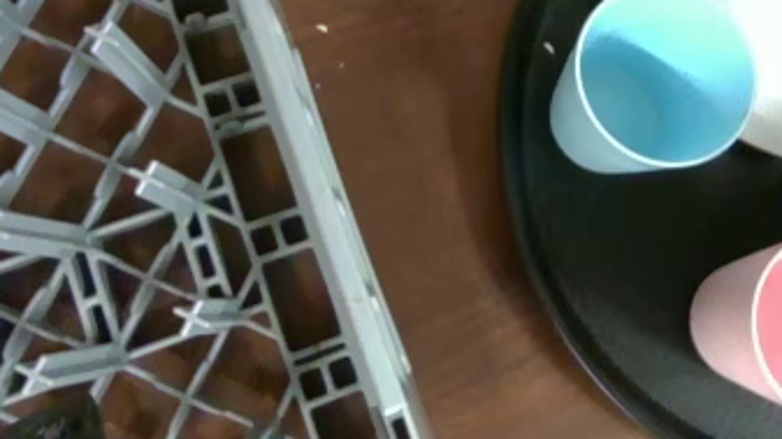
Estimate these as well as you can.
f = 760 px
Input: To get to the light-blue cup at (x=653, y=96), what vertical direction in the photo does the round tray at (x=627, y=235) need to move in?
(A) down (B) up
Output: B
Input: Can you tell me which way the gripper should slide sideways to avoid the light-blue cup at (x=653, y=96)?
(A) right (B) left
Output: B
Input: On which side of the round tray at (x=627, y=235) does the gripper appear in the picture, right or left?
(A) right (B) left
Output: B
